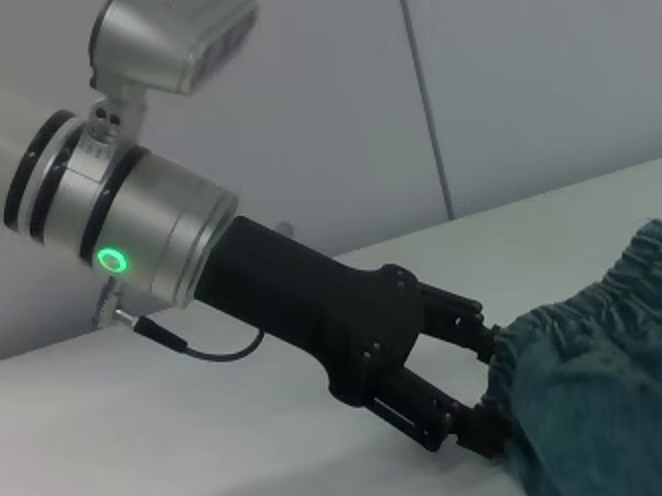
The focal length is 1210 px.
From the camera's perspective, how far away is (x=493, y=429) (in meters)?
0.515

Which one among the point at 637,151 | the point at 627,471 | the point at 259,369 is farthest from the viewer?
the point at 637,151

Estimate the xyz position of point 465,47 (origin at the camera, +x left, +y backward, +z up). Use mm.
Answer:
(-93, -840, 140)

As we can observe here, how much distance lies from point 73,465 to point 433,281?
0.805 ft

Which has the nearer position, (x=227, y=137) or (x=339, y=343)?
(x=339, y=343)

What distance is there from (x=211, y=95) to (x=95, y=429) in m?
0.255

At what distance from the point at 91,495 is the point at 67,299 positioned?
26.9cm

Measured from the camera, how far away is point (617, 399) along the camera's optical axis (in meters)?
0.506

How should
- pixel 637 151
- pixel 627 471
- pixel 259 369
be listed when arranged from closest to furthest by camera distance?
pixel 627 471, pixel 259 369, pixel 637 151

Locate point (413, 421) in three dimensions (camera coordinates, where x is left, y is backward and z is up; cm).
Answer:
(-3.4, -50.6, -7.3)

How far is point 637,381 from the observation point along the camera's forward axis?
51.6 cm

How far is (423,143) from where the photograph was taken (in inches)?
33.74

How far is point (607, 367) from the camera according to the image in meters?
0.531

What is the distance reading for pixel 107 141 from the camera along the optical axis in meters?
0.476

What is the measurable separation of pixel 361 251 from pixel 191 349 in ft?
0.536

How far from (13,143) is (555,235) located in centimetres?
40.5

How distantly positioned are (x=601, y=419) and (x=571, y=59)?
0.421m

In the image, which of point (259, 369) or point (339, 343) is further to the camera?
point (259, 369)

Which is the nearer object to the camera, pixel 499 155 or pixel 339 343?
pixel 339 343

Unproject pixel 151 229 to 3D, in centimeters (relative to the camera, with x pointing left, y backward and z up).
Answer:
(6.8, -47.3, 0.7)

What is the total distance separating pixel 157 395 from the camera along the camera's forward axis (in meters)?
0.692

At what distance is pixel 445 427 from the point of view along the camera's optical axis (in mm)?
506

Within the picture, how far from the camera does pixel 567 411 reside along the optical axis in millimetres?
507
